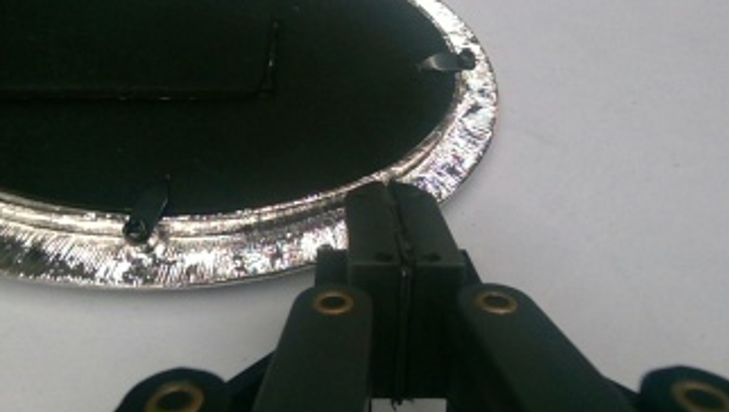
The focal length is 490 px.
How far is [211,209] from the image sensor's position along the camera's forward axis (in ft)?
0.31

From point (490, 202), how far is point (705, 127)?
0.08 m

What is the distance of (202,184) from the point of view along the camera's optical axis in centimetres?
9.7

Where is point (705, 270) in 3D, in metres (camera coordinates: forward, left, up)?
(0.127, -0.085, -0.016)

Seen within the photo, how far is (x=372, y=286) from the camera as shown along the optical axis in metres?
0.07

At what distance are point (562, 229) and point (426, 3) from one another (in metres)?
0.08

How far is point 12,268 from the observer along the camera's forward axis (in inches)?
3.40

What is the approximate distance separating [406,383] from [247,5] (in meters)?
0.12

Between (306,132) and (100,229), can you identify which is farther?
(306,132)

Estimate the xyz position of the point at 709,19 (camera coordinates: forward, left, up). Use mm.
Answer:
(183, -126, 69)

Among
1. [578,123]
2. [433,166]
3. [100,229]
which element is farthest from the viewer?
[578,123]

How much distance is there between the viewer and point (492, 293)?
0.231 ft

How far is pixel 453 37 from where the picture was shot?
0.14 meters

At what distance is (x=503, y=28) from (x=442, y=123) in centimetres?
6.6

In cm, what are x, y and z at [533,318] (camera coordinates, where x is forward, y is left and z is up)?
(6.5, -2.2, -1.4)

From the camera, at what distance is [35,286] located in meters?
0.09

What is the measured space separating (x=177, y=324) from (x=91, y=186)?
0.03 meters

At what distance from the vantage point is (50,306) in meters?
0.09

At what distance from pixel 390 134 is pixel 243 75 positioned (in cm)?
4.0

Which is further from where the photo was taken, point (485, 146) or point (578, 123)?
point (578, 123)

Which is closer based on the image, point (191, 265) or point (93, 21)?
point (191, 265)

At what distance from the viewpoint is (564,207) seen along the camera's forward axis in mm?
130

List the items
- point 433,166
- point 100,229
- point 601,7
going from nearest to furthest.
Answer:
1. point 100,229
2. point 433,166
3. point 601,7
